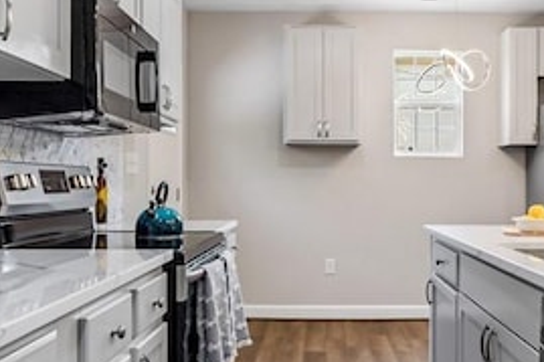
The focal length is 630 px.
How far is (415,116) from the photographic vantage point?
201 inches

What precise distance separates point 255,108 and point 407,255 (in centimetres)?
172

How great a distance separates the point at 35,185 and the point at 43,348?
1288 millimetres

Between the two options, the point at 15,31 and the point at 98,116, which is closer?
the point at 15,31

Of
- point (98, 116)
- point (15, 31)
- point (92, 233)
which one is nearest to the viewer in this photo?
point (15, 31)

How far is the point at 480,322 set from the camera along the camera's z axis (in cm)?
207

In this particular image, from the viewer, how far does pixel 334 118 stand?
15.9 feet

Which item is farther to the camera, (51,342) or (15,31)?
(15,31)

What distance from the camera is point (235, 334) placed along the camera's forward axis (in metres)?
2.63

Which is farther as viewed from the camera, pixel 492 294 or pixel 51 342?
pixel 492 294

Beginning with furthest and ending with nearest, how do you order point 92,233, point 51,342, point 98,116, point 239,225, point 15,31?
point 239,225 > point 92,233 > point 98,116 > point 15,31 > point 51,342

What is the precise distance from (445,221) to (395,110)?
1.00m

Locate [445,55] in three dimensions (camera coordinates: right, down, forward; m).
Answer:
(1.09, -0.78, 3.81)

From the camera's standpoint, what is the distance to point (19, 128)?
2474mm

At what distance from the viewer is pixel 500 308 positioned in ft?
5.98

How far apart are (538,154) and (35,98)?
379 centimetres

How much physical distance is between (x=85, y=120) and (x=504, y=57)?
3.56m

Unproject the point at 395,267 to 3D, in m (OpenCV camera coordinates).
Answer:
(1.02, 0.70, 5.11)

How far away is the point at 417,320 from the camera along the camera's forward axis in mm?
5038

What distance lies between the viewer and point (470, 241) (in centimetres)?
232

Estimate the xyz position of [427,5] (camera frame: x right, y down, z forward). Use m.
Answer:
(1.23, -1.38, 4.80)

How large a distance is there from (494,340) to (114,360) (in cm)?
108

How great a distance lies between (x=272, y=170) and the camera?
517cm
